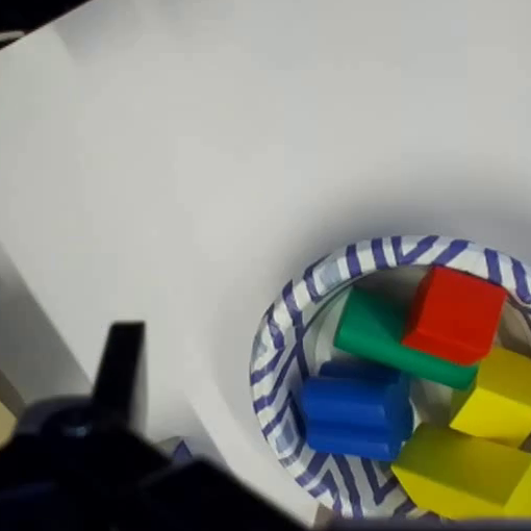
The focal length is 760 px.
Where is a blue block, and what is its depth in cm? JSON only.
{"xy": [337, 439], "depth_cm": 34.7}
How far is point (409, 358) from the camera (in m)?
0.334
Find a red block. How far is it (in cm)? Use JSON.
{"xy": [457, 299], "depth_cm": 31.5}
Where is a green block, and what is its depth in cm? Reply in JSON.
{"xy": [370, 332], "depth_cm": 33.8}
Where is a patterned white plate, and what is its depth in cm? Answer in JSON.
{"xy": [351, 483], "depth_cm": 37.0}
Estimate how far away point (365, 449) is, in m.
0.344
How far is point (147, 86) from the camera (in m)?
0.354
